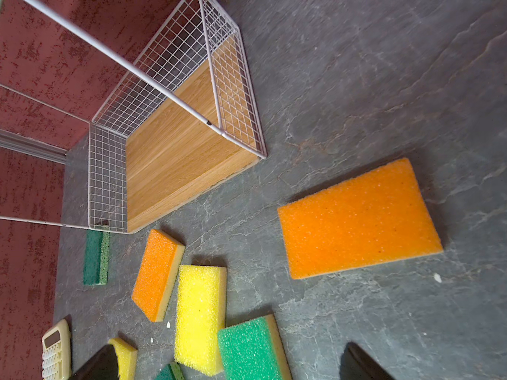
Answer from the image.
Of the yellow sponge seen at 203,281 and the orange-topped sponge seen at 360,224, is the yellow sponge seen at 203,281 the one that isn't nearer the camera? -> yes
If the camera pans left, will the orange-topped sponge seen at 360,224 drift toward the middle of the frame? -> no
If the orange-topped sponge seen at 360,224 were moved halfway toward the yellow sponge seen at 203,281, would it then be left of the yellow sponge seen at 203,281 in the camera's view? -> no
